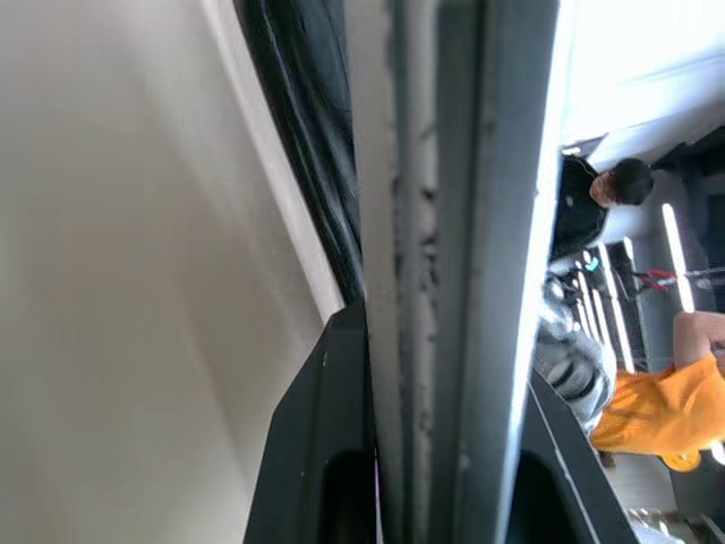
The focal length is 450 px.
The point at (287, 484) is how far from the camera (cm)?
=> 5.8 cm
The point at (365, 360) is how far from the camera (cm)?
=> 6.9 cm
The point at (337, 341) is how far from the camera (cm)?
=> 7.2 cm
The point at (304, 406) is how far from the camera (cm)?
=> 6.6 cm
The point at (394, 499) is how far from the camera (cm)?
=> 6.0 cm
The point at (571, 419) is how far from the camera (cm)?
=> 6.8 cm
